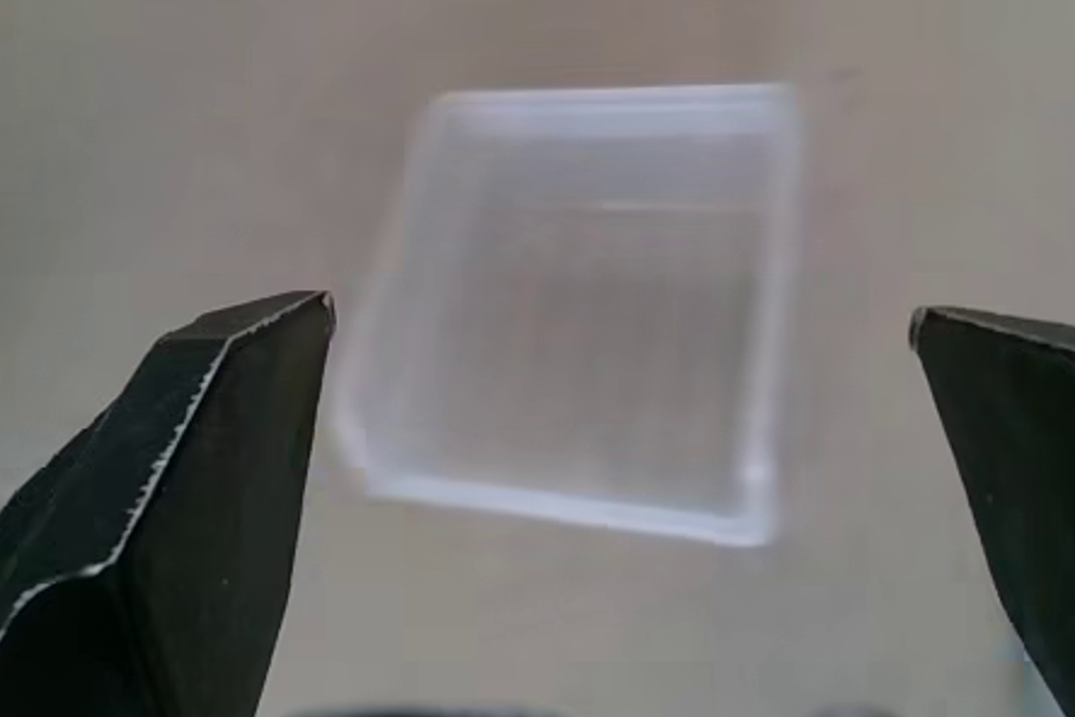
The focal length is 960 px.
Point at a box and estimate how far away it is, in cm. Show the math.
Position in the image: (584, 311)
Edge pixels: (365, 283), (788, 318)
Apparent span = √((788 - 365)² + (318 - 283)²) = 424 px
True span ≈ 13.4 cm
Depth = focal length × true span / apparent span = 960 × 13.4 / 424 = 30.3 cm
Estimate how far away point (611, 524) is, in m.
0.252
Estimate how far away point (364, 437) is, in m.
0.285
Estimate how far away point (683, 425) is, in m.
0.260
